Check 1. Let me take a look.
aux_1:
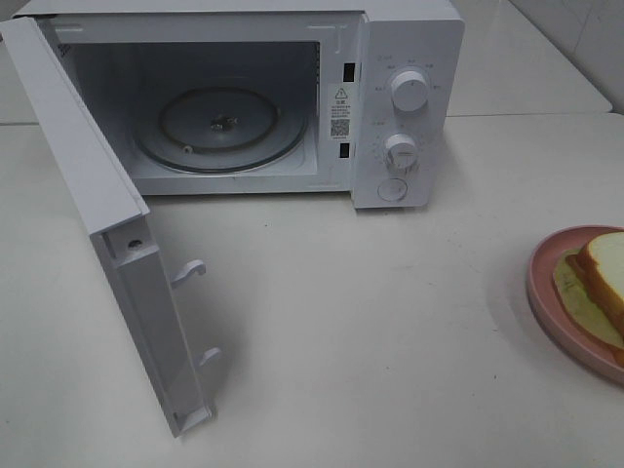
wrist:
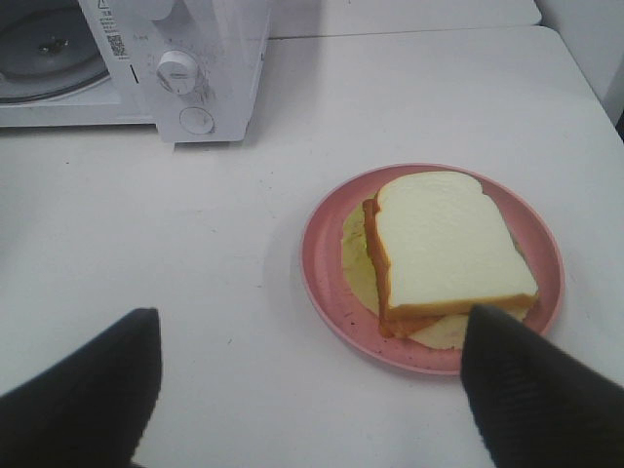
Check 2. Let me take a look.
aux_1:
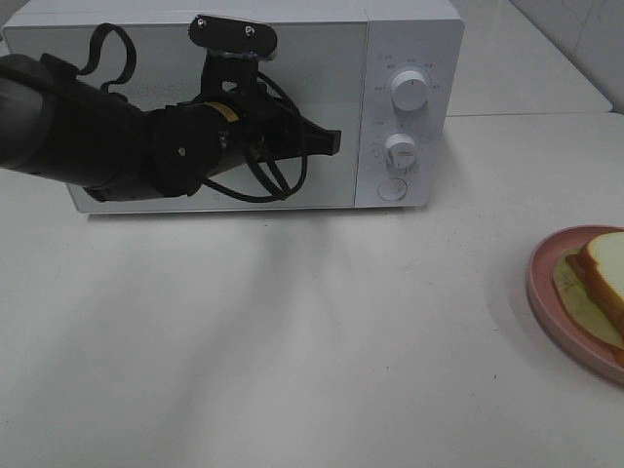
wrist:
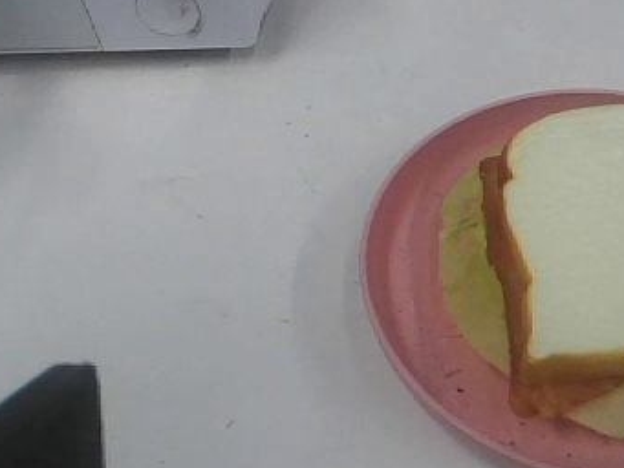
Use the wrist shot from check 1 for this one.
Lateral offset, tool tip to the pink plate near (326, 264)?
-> right by 19 millimeters
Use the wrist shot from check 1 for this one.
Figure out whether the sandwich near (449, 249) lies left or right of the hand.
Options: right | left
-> right
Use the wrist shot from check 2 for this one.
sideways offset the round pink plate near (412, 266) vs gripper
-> right by 19 millimeters
